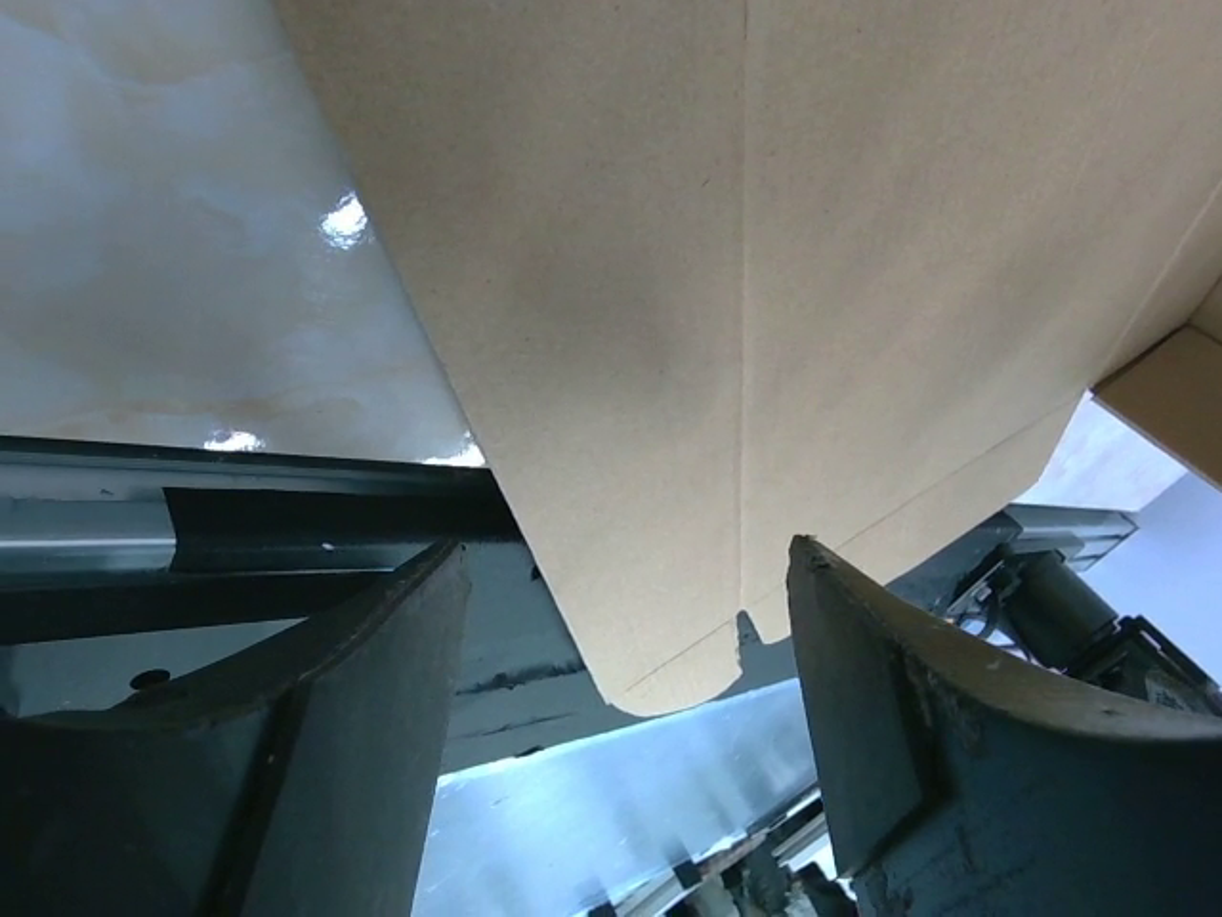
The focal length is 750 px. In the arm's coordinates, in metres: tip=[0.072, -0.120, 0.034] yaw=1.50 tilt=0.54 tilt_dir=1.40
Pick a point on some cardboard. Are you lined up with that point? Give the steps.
Cardboard: pixel (760, 272)
Spot straight below the gripper: (564, 464)
Error right in the image ≈ 0.047 m
Error up in the image ≈ 0.033 m
Image right, in the arm's axes = (cos(yaw), sin(yaw)) = (cos(1.50), sin(1.50)) = (0.071, 0.997)
Image up, in the arm's axes = (-sin(yaw), cos(yaw)) = (-0.997, 0.071)
Move = error right · image right + error up · image up = 0.047 · (0.071, 0.997) + 0.033 · (-0.997, 0.071) = (-0.030, 0.049) m
Goal = tip + move = (0.072, -0.120) + (-0.030, 0.049) = (0.042, -0.071) m
Distance to move = √((-0.030)² + 0.049²) = 0.057 m
Lined up (within 0.02 m)? 0.057 ≥ 0.02, so no
